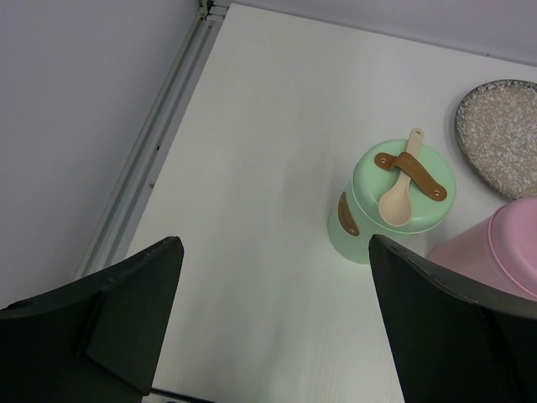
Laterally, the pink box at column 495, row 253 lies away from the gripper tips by 22.3cm right.
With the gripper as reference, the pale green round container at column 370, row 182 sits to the right.
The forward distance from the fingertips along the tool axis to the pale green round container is 15.6cm.
